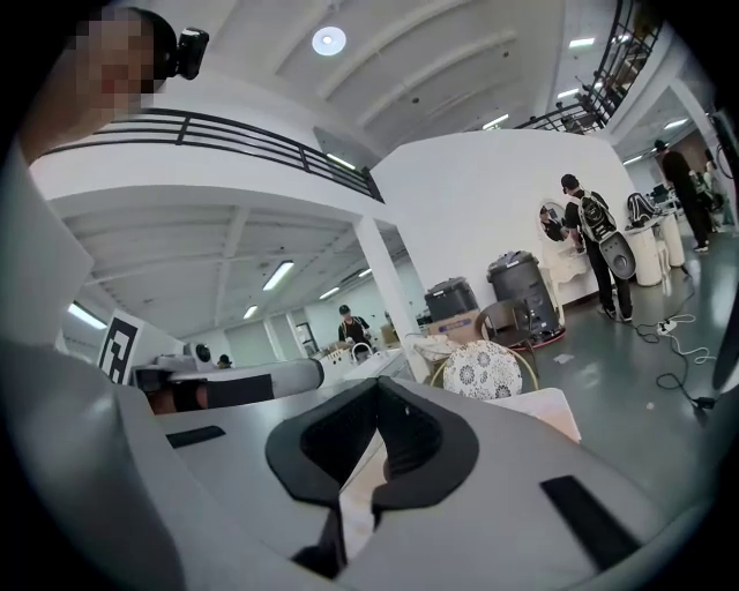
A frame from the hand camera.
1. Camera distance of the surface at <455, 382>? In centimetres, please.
It's roughly 80.9 cm from the lens.
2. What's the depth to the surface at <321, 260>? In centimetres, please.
I'd estimate 359.5 cm.
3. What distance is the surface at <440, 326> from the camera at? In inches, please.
72.3 in, roughly.
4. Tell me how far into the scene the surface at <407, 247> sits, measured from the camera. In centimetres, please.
The camera is 277.2 cm from the surface at <407, 247>.
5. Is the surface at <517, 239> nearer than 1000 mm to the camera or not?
No
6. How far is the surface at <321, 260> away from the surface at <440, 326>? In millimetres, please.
That's roughly 2775 mm.
